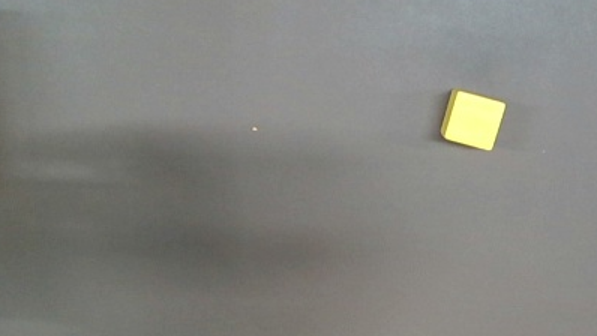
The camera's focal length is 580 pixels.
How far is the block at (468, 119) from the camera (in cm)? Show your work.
True size ≈ 5.6 cm
Edge pixels: (445, 113), (500, 128)
Size in the image = √((500 - 445)² + (128 - 113)²) = 57 px
Distance from the camera = focal length · true size / size in the image = 580 · 5.6 / 57 = 57.0 cm
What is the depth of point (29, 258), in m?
0.667
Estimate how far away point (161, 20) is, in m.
0.602
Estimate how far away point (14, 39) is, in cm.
60.9
